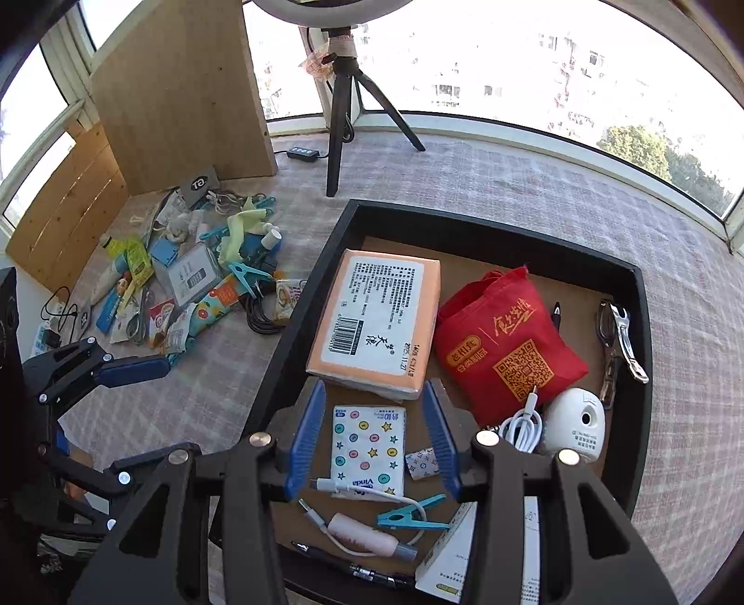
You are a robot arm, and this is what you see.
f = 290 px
Which is smaller in real life, the star-patterned tissue pack or the orange-edged tissue brick @ (x=378, y=321)? The star-patterned tissue pack.
If the black tray @ (x=297, y=316) stays put, which way does the red cloth bag @ (x=507, y=349) go to reach it, right or left? Left.
If the robot picked up the red cloth bag @ (x=507, y=349), which way would it have to carry it in the image to reach the star-patterned tissue pack, down or up? Down.
Moving the teal clothes peg toward the red cloth bag @ (x=507, y=349): up or down, as seen in the picture? Up.
